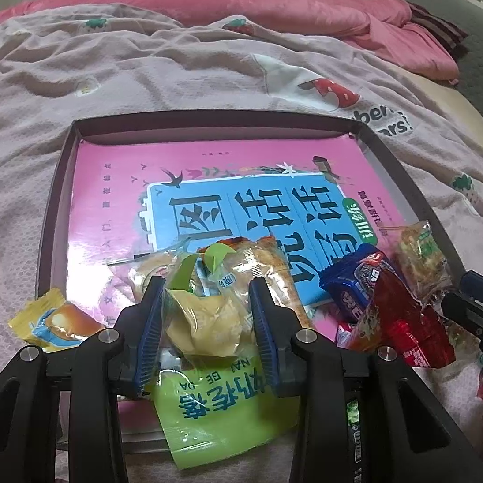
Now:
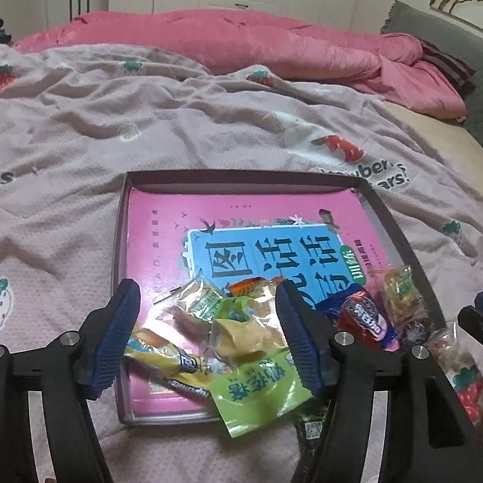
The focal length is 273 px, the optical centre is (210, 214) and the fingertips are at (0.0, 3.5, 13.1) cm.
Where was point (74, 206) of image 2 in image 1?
[16, 168]
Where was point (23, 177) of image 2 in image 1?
out of view
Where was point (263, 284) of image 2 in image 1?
[246, 246]
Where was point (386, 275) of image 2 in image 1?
[403, 233]
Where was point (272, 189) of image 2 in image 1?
[254, 132]
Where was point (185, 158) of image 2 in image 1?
[149, 105]
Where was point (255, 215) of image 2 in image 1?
[234, 163]
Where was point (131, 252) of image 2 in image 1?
[74, 215]
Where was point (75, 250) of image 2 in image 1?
[13, 220]
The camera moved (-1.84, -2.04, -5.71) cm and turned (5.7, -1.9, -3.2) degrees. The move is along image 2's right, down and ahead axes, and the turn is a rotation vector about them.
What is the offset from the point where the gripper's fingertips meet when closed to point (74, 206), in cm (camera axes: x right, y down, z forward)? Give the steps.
Same point in image 1: (16, 168)
Lens distortion: too large to triangulate
Depth by eye: about 25.2 cm
Right of the camera: about -13.7 cm
Down from the camera: about -0.8 cm
From the fingertips = (right, down, depth) - fingertips = (-13.7, -0.8, 25.2) - (0.0, 3.5, 13.1) = (-13.7, -4.3, 12.1) cm
If I closed now, would that point be between the fingertips? no
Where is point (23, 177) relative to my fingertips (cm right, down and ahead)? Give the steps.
Same point in image 1: out of view, so can't triangulate
Depth by eye: about 26.1 cm
Right of the camera: about -21.7 cm
Down from the camera: about -4.2 cm
From the fingertips = (right, down, depth) - fingertips = (-21.7, -4.2, 26.1) - (0.0, 3.5, 13.1) = (-21.7, -7.7, 13.0) cm
If I closed now, would that point be between the fingertips? no
